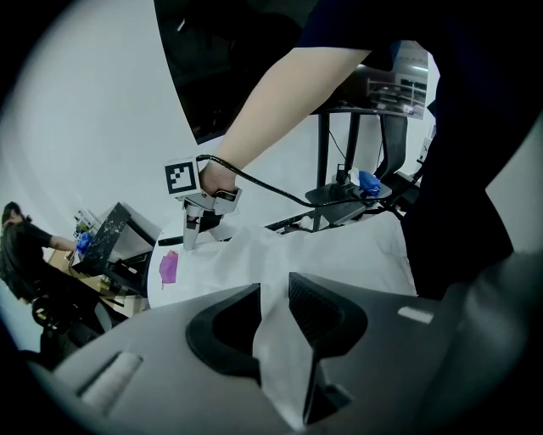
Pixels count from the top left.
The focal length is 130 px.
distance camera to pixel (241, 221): 1.058 meters.
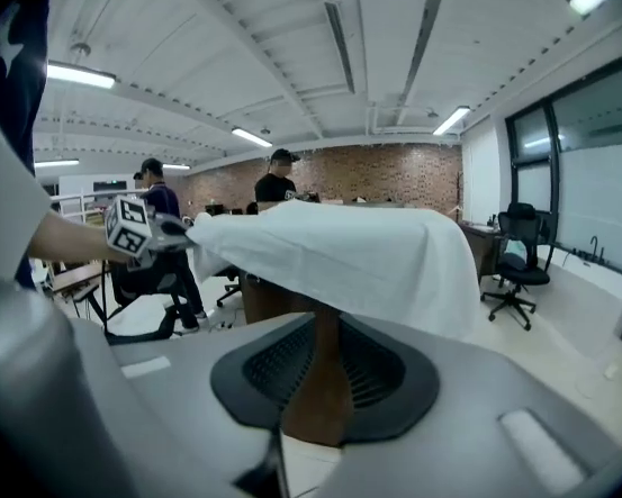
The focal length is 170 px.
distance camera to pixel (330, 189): 3.944 meters.
